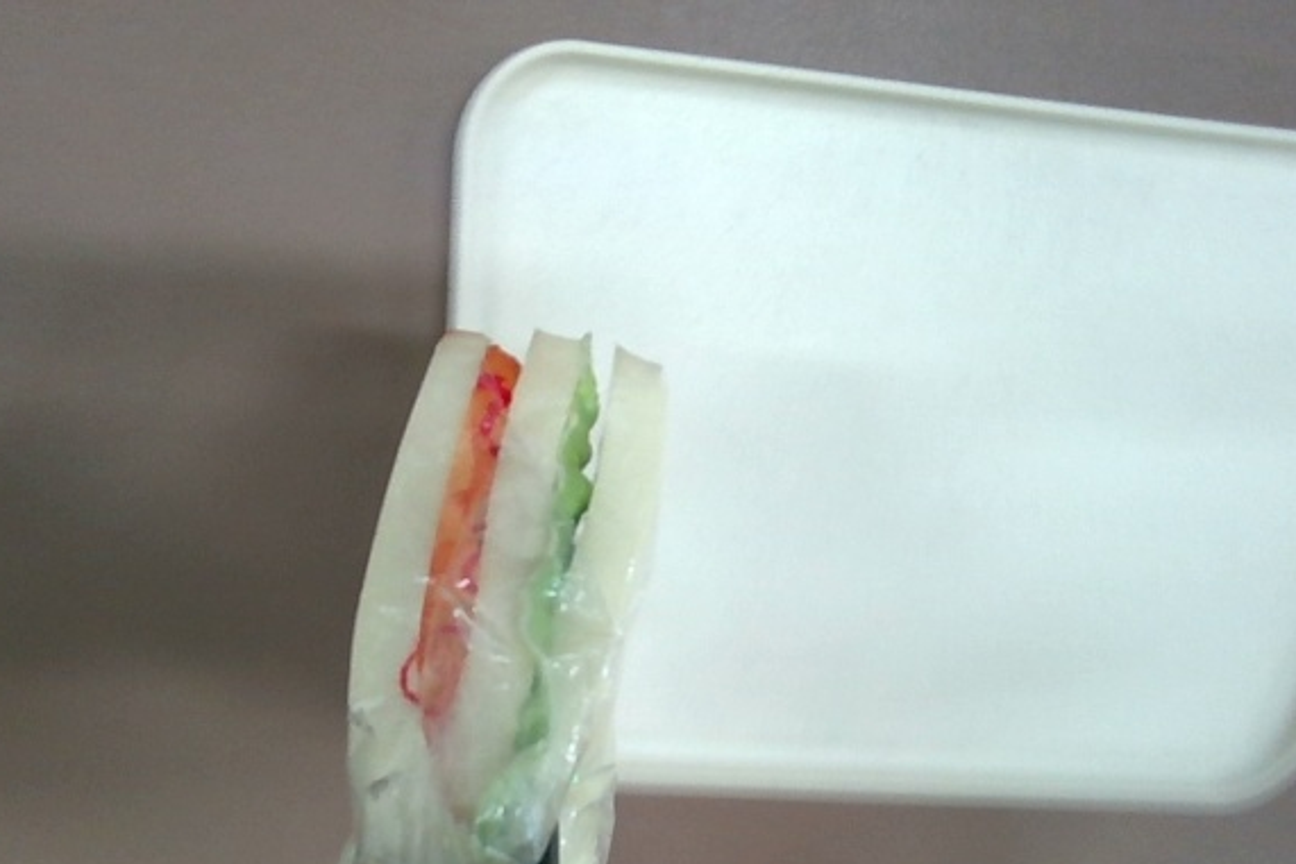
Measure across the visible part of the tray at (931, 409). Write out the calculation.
Actual size ≈ 27.2 cm
Edges: (870, 797), (896, 85)
Size in the image = √((896 − 870)² + (797 − 85)²) = 712 px
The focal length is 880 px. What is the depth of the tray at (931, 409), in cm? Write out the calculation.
Depth = focal length × actual size / size in the image = 880 × 27.2 / 712 = 33.6 cm
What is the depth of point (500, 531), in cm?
13.3
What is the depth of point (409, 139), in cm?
27.5
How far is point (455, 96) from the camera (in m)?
0.272
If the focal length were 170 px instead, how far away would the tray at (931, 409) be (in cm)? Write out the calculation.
Depth = focal length × actual size / size in the image = 170 × 27.2 / 712 = 6.5 cm
